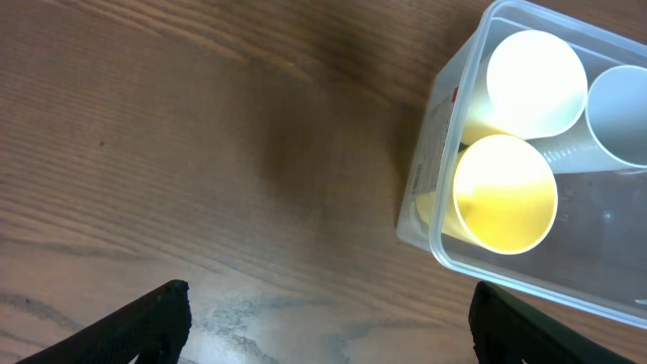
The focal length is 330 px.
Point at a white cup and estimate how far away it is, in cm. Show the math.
Position in the image: (529, 92)
Endpoints: (517, 32), (526, 139)
Apparent span = √((526 - 517)² + (139 - 32)²) = 107 px
Physical span ≈ 7.2 cm
Distance = focal length · physical span / apparent span = 330 · 7.2 / 107 = 22.2 cm
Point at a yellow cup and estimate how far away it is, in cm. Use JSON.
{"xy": [501, 206], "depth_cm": 26.1}
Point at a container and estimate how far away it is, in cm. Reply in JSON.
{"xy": [582, 269], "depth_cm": 31.1}
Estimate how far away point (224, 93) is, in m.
0.284
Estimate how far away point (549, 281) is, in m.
0.306
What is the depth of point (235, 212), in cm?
27.4
